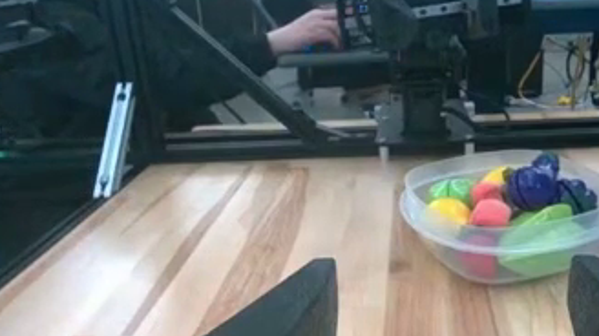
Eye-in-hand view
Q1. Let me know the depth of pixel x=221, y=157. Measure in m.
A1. 0.791 m

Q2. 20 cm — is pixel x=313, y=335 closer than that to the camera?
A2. Yep

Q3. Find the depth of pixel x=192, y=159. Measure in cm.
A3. 79.8 cm

